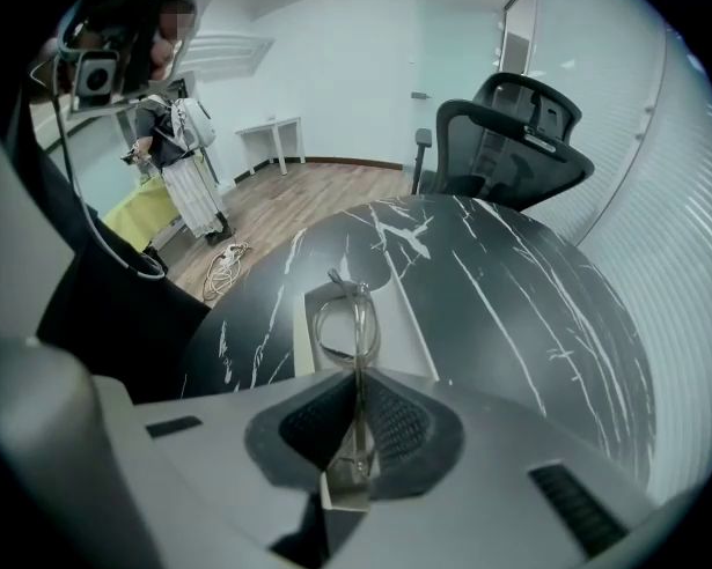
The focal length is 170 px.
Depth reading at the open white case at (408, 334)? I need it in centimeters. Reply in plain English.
14.7 cm.

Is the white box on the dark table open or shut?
The white box is open.

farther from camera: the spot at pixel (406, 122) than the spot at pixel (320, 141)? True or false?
False.

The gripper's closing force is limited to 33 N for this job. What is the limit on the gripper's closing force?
33 N.

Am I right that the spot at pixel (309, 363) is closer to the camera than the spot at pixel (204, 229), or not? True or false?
True.

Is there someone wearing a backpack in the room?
Yes, there is.

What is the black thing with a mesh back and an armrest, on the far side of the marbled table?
An office chair.

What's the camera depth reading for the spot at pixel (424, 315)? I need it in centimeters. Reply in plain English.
Approximately 15.7 cm.

